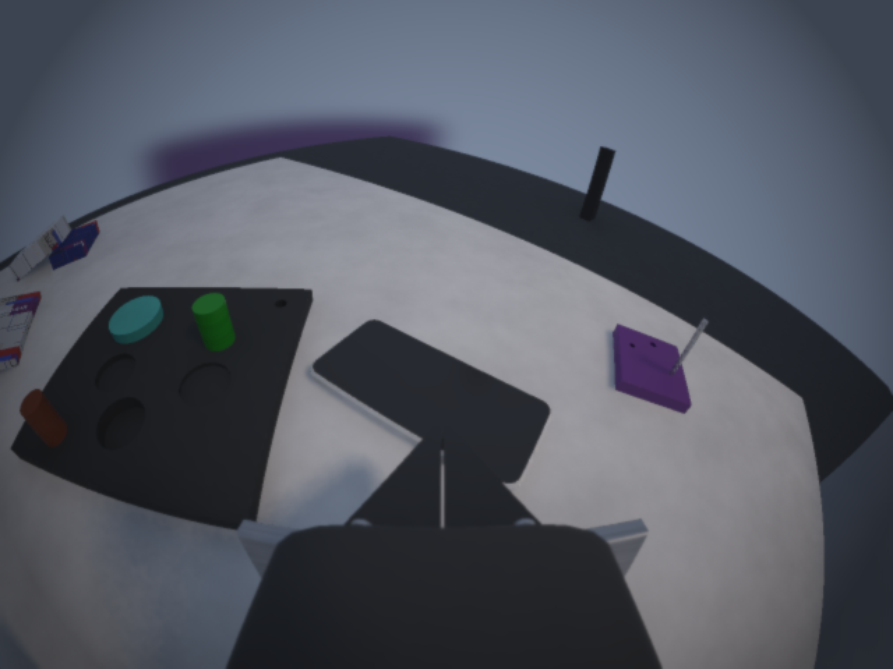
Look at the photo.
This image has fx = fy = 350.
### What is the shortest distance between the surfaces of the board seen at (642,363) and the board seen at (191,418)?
23 cm

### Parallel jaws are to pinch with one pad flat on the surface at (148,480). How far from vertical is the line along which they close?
0°

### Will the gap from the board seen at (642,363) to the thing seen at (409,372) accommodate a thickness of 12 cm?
no

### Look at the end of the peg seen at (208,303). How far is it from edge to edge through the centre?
2 cm

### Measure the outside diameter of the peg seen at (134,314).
5 cm

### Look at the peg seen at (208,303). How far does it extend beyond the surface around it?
3 cm

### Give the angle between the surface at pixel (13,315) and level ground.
14°

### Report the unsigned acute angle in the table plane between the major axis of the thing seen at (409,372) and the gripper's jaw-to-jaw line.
30°

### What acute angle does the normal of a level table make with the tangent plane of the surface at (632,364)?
90°

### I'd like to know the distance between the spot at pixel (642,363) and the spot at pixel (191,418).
32 cm

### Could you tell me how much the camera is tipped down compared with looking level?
39°

